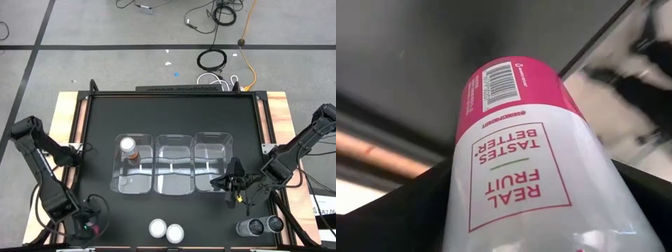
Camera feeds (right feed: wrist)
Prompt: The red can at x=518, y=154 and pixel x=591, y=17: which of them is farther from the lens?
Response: Pixel x=591, y=17 is more distant.

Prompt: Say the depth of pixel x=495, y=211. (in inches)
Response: It's roughly 2.3in from the lens.

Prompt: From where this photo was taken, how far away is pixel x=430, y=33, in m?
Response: 0.179m or so.

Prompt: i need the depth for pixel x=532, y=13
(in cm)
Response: It's 18.4cm away.

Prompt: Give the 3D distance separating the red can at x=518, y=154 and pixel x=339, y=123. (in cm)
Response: I get 19.3cm.

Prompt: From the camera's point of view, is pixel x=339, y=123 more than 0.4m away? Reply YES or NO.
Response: NO

